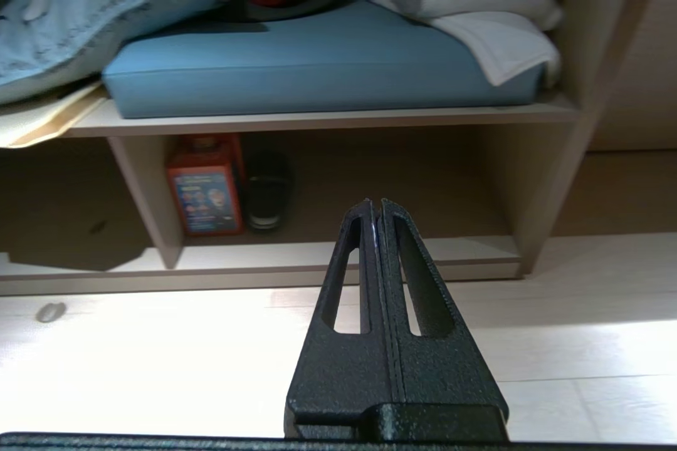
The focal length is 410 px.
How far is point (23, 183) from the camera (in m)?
1.172
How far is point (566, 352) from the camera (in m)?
0.822
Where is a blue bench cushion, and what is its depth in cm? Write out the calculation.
Pixel: (348, 58)
Edges: (110, 63), (469, 51)
Apparent size = √((469 − 110)² + (63 − 51)²) = 359 px
True size ≈ 58.0 cm
Depth = focal length × true size / apparent size = 410 × 58.0 / 359 = 66.2 cm
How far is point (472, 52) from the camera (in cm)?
65.2
